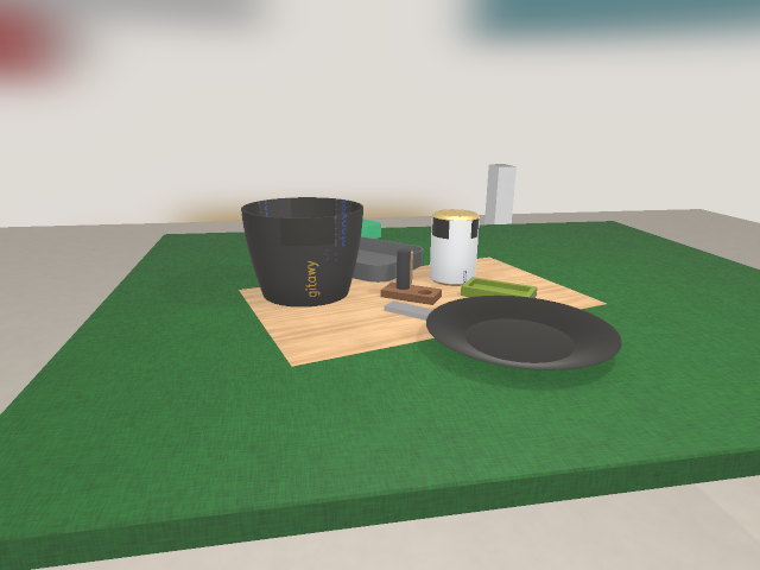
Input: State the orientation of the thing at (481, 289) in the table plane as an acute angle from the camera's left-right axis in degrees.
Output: 28°
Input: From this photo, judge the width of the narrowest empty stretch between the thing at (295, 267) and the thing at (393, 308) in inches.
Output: 3 inches
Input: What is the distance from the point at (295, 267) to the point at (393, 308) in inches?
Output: 6 inches
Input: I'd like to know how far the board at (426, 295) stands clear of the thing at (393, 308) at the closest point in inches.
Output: 1 inch
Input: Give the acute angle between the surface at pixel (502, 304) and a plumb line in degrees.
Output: 70°
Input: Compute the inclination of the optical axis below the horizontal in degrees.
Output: 18°
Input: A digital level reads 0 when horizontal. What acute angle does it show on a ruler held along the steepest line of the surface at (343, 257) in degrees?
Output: 80°
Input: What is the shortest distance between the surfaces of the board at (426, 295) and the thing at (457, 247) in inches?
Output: 2 inches
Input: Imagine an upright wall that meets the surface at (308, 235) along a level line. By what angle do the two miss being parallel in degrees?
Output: 6°
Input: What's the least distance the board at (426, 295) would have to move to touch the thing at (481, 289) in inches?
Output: 1 inch
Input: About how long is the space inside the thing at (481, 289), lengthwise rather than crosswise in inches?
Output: 3 inches
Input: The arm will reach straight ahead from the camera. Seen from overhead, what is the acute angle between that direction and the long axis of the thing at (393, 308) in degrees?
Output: 58°
